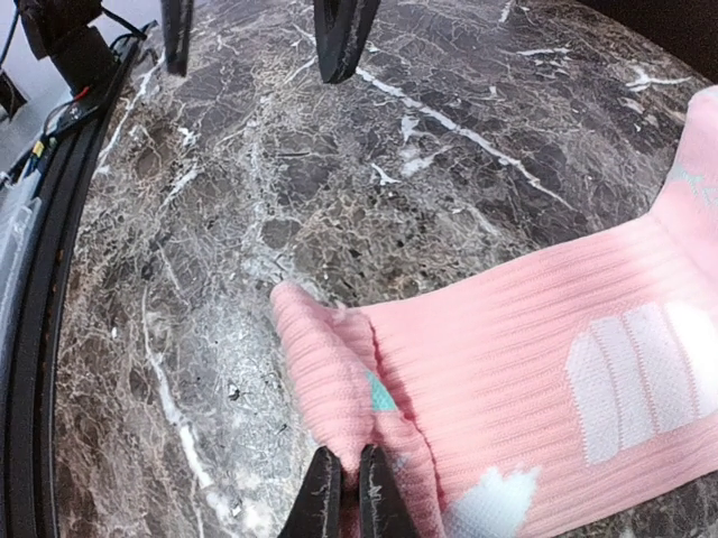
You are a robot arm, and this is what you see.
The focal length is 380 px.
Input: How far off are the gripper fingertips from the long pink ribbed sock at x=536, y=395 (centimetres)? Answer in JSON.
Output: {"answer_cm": 5.4}
